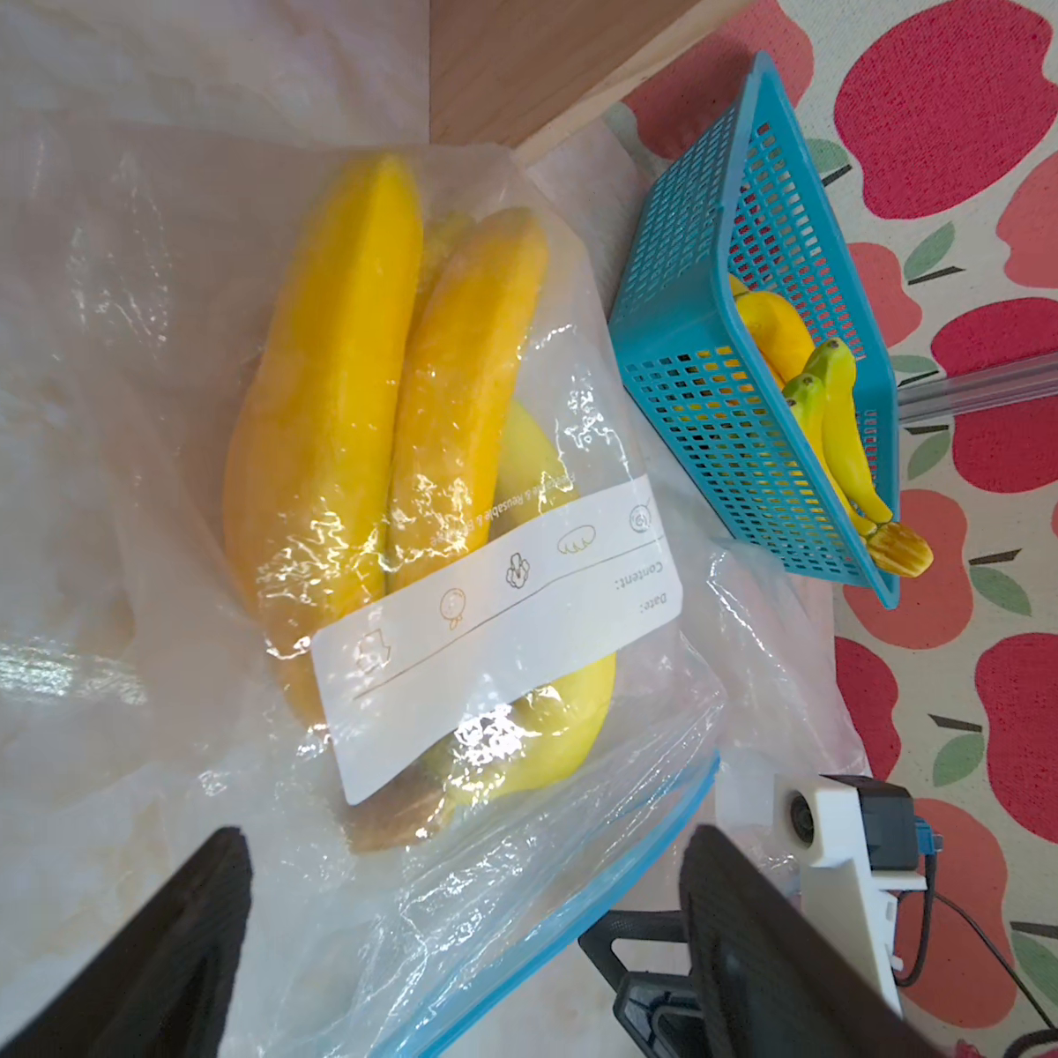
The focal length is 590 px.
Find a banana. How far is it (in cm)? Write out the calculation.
Location: (315, 428)
Opposite edges: (286, 696), (345, 166)
Apparent size = √((345 − 286)² + (696 − 166)²) = 533 px
Actual size ≈ 14.5 cm
Distance from the camera = focal length × actual size ÷ apparent size = 590 × 14.5 ÷ 533 = 16.1 cm
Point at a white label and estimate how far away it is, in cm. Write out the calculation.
Location: (573, 585)
Opposite edges: (455, 562), (525, 693)
Apparent size = √((525 − 455)² + (693 − 562)²) = 149 px
Actual size ≈ 4.6 cm
Distance from the camera = focal length × actual size ÷ apparent size = 590 × 4.6 ÷ 149 = 18.2 cm
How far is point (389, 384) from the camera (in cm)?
16.4
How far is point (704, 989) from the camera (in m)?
0.088
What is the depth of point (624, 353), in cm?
40.8
